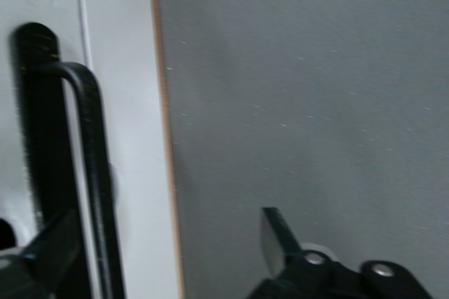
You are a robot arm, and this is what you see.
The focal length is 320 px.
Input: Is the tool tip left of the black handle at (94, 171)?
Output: No
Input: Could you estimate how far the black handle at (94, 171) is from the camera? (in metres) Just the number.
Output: 0.158
